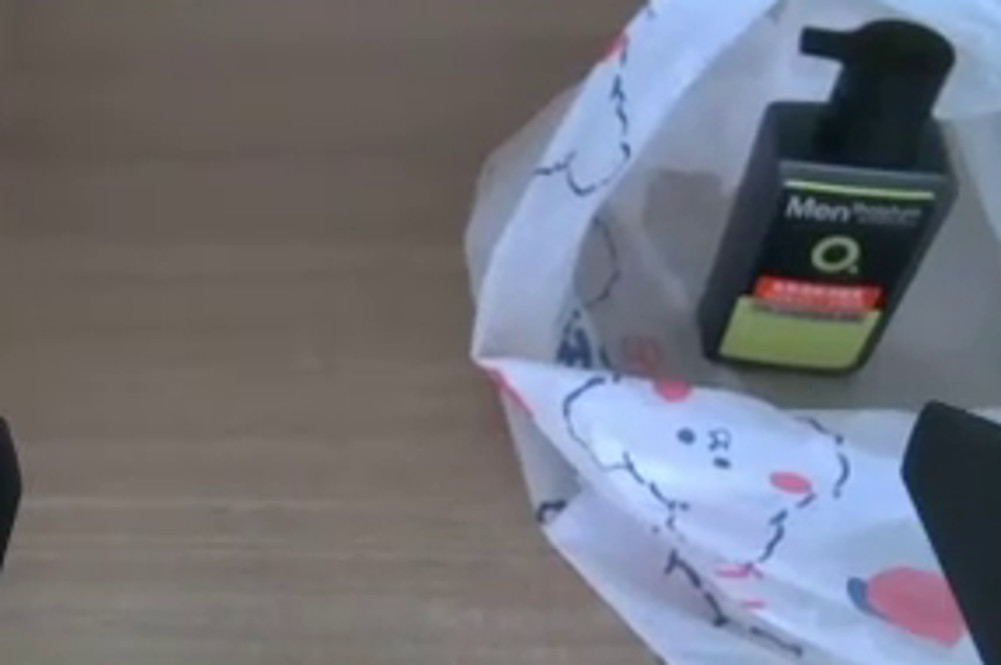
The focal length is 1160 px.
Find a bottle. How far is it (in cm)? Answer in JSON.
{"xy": [852, 183], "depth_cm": 38.0}
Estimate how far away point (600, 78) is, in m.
0.380
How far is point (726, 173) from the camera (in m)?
0.493
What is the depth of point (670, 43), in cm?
39.0
